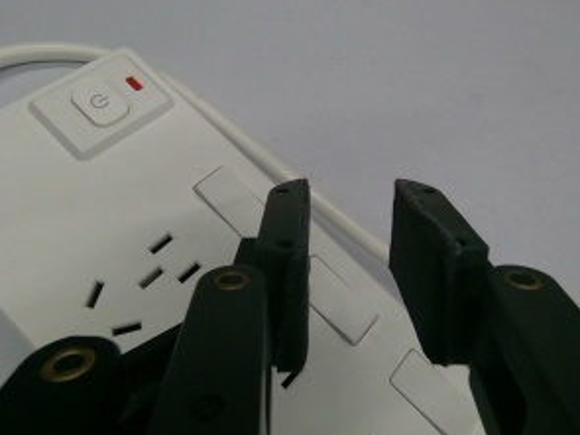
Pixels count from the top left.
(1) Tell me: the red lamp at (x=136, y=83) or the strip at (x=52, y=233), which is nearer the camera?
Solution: The strip.
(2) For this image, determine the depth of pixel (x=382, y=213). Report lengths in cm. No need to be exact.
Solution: Roughly 18 cm.
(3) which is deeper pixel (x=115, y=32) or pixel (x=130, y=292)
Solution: Pixel (x=115, y=32).
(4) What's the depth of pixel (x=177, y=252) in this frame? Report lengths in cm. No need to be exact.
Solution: Roughly 14 cm.
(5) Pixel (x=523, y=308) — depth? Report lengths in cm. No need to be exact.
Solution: Roughly 7 cm.
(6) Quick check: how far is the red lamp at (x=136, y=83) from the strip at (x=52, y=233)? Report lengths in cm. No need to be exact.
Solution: Roughly 6 cm.
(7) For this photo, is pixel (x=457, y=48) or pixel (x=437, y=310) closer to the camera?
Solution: Pixel (x=437, y=310).
